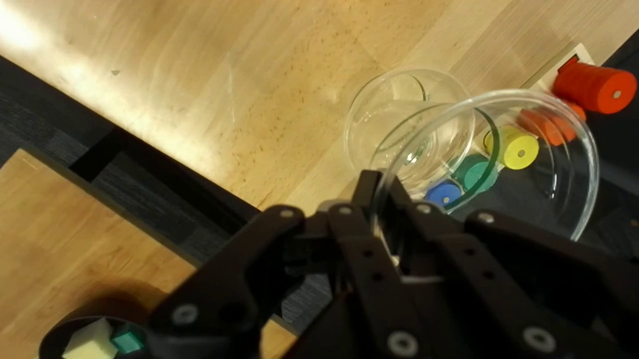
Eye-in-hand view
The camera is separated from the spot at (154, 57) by 12.1 in.
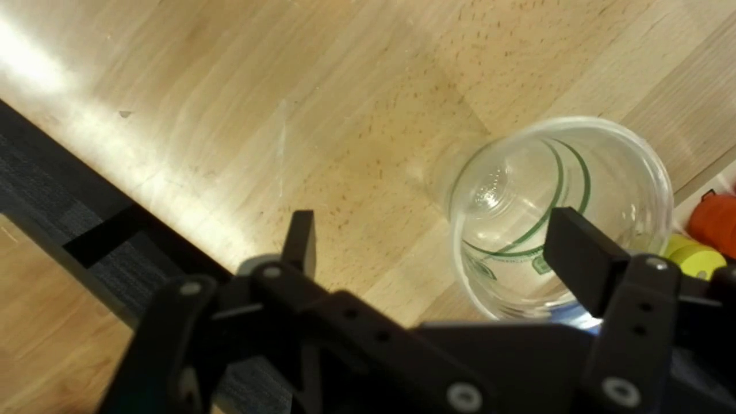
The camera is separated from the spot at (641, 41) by 10.5 in.
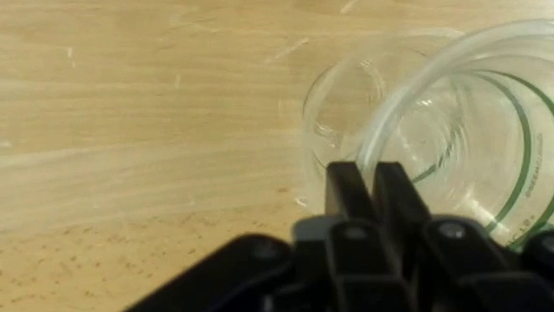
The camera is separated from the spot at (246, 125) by 13.4 in.
